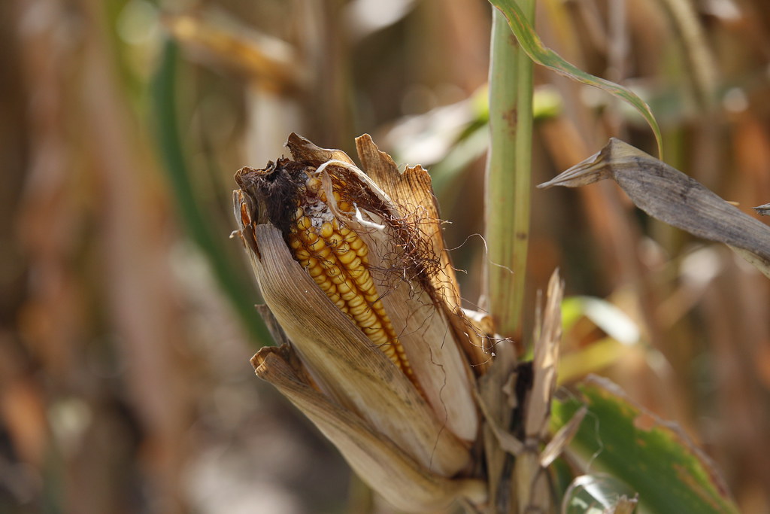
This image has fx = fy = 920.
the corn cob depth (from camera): 44.5 centimeters
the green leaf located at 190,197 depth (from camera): 78.0 centimeters
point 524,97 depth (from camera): 45.7 centimeters
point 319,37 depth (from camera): 72.4 centimeters
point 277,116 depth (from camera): 77.0 centimeters
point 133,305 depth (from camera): 98.4 centimeters
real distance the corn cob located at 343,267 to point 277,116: 35.5 centimeters
